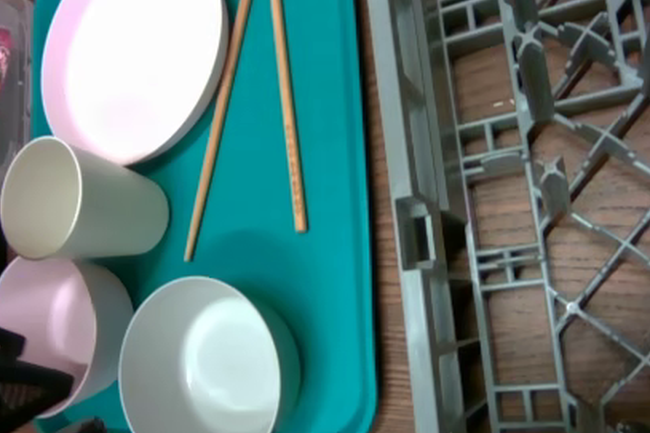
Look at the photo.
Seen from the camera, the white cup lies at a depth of 30cm.
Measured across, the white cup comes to 7cm.
